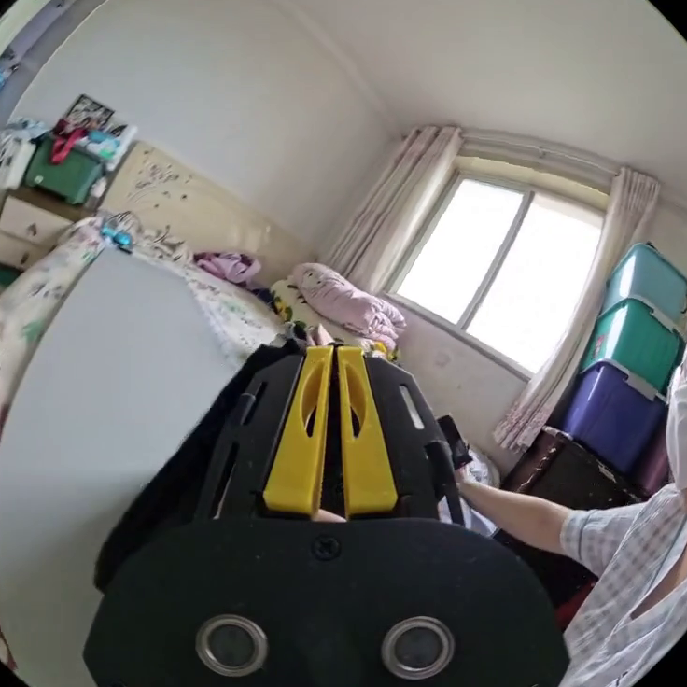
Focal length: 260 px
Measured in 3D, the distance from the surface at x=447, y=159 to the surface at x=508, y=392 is two hundred twenty-three centimetres.
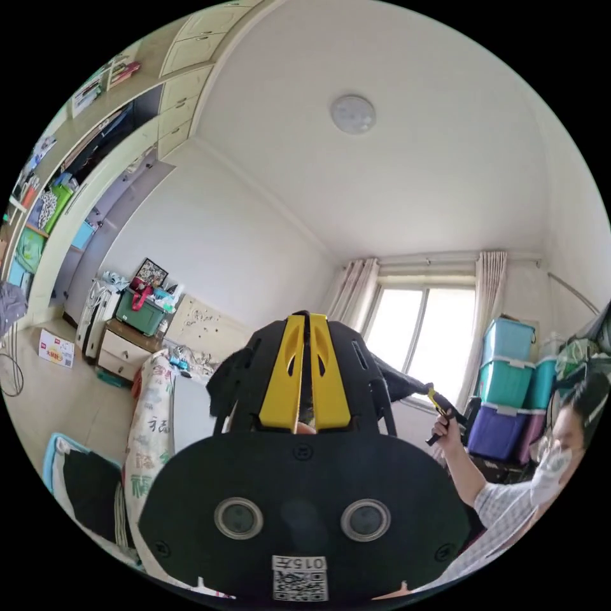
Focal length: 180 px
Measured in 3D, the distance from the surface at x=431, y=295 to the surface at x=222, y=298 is three hundred centimetres.
